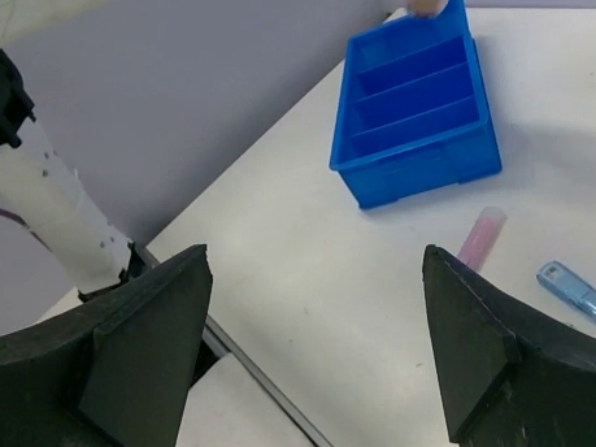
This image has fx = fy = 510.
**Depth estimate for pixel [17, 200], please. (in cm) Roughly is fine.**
Close to 49 cm.

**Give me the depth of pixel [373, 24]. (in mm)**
1082 mm.

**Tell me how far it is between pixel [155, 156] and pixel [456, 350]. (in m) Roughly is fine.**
Roughly 0.86 m in a straight line.

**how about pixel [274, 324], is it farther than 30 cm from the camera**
yes

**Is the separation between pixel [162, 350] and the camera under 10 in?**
yes

